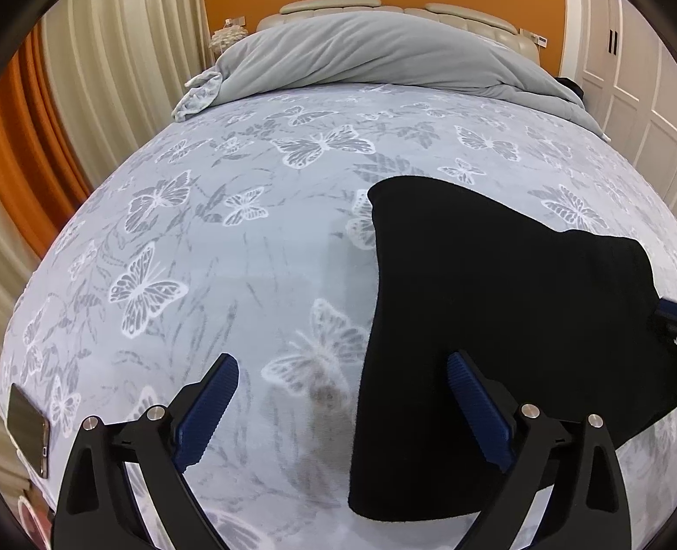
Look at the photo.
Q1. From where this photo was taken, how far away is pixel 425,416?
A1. 10.6 cm

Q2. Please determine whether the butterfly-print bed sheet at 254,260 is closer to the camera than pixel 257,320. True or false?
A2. False

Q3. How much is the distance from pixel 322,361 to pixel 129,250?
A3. 26.9 cm

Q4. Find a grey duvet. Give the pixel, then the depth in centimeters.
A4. 384,56, 57.8 cm

